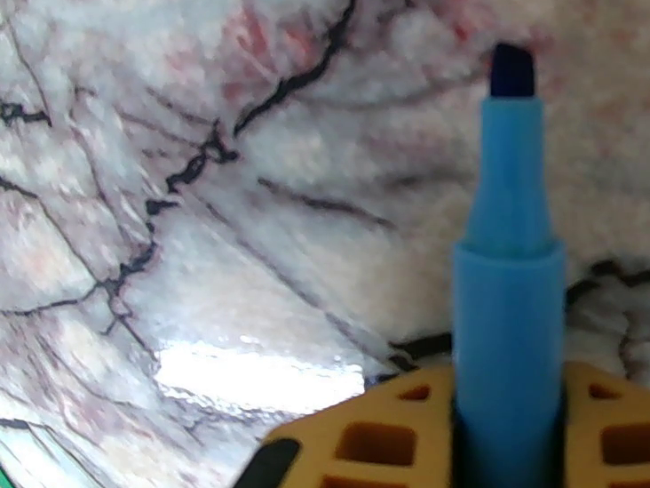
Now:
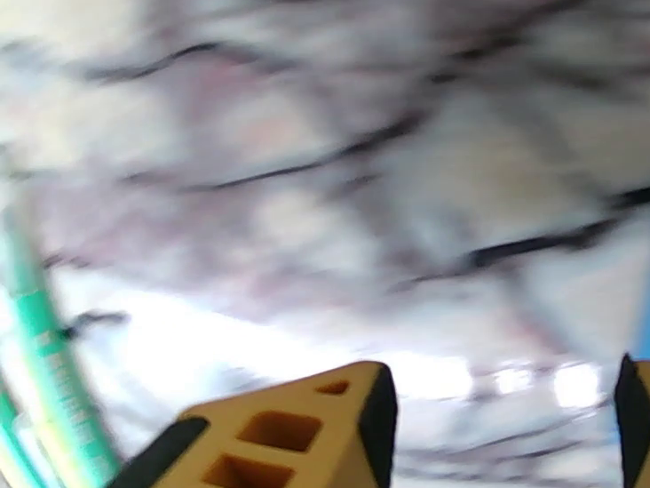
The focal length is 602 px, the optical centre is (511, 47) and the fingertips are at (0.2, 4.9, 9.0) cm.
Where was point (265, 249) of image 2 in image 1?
[71, 376]
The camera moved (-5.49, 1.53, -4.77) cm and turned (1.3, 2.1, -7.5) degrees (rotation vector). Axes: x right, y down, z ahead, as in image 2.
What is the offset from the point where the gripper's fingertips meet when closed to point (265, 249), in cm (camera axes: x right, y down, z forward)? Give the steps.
Same point in image 1: (71, 376)
Lens distortion: too large to triangulate
Depth by eye ≈ 13.5 cm
Right of the camera ≈ -6.2 cm
Down from the camera ≈ 5.1 cm
Offset = (right, down, depth) - fingertips = (-6.2, 5.1, 13.5) - (0.2, 4.9, 9.0) = (-6.4, 0.2, 4.5) cm
Between the fingers? no
